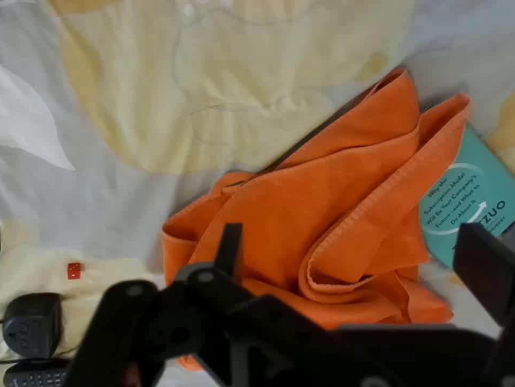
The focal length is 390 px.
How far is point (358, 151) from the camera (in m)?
0.476
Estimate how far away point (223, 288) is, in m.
0.110
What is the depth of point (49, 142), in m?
0.460
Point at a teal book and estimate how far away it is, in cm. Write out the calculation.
Position in the image: (473, 199)
Edges: (422, 235), (501, 164)
Size in pixels = sqrt((501 - 422)^2 + (235 - 164)^2) = 106 px
Real size ≈ 14.5 cm
Depth = focal length * real size / size in pixels = 390 * 14.5 / 106 = 53.3 cm
